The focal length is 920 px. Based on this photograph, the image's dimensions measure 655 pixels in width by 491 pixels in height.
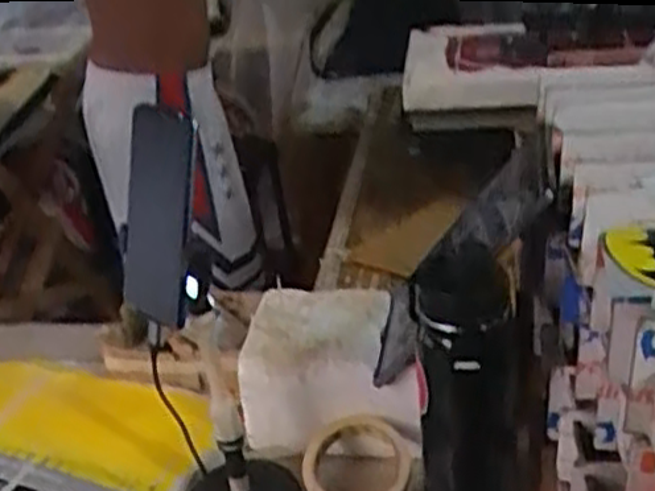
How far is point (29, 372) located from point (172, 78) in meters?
0.61

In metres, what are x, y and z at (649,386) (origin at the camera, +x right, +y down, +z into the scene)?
(0.172, 0.075, 0.498)

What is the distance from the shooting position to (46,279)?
8.589ft

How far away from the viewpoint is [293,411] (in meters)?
0.92

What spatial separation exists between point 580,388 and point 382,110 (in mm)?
1236

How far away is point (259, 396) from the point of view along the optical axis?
913 millimetres

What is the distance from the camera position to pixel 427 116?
1.66 meters

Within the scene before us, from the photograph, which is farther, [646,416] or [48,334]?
[48,334]

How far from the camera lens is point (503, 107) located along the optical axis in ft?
4.55

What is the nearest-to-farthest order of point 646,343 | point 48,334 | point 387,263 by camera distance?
point 646,343 < point 48,334 < point 387,263

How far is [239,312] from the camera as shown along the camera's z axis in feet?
3.60

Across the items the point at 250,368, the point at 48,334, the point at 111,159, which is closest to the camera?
the point at 250,368

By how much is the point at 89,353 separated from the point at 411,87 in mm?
1073

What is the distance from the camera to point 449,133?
157.8cm

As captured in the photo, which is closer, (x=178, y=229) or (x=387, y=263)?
(x=178, y=229)

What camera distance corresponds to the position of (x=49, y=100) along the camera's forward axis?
266.7 cm

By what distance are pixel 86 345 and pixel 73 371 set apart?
0.06 m

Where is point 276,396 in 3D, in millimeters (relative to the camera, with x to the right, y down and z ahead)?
(-50, 150, 915)

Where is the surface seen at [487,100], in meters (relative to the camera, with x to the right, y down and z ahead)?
(0.247, -0.223, 1.427)

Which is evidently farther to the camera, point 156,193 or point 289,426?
point 289,426

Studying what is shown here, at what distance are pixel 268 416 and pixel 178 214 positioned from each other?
29.2cm

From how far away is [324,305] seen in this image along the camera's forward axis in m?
0.98

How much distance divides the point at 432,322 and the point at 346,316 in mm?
263
